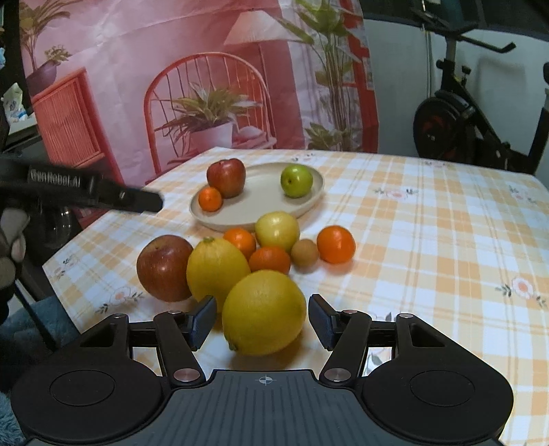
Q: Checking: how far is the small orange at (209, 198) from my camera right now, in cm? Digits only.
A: 35.8
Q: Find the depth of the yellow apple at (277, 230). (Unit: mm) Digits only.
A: 248
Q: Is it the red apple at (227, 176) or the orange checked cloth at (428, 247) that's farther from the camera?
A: red apple
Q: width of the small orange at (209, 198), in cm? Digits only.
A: 3.5
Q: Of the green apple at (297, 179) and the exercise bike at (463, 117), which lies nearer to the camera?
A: green apple
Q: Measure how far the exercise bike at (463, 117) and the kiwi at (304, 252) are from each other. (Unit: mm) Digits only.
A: 1201
